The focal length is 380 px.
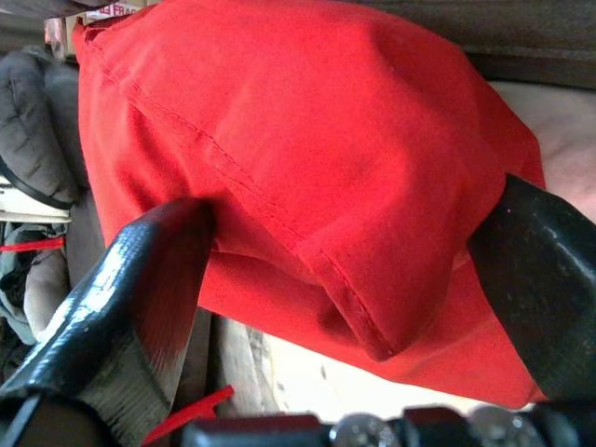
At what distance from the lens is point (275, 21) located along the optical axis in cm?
9.2

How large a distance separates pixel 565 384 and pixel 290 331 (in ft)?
0.231

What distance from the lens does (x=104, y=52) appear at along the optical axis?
0.377 ft

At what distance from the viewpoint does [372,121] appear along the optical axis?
0.076 m

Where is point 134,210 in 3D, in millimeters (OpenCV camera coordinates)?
(-46, -3, 106)

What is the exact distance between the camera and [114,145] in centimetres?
10.6

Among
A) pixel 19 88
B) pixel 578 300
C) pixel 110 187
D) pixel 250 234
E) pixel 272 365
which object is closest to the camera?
pixel 578 300

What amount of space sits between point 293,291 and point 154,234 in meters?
0.050

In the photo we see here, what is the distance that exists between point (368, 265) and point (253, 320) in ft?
0.203

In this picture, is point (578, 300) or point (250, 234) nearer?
point (578, 300)

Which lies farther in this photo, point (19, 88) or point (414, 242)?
point (19, 88)

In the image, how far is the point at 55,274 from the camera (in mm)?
1091

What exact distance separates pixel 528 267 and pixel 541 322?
0.41 inches

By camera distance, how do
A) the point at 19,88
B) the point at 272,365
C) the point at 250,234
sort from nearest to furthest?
the point at 250,234 < the point at 19,88 < the point at 272,365

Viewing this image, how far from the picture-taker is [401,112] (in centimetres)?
7.5

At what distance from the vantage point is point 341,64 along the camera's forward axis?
0.270 feet

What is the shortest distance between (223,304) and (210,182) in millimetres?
45

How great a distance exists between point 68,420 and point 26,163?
0.959 m

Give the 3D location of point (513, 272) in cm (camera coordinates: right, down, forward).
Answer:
(4.3, 1.0, 7.4)

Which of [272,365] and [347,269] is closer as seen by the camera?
[347,269]

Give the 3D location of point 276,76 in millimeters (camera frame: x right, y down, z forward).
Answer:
(-5, -33, 86)

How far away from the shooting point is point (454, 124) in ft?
0.250

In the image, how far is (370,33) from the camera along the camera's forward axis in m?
0.085
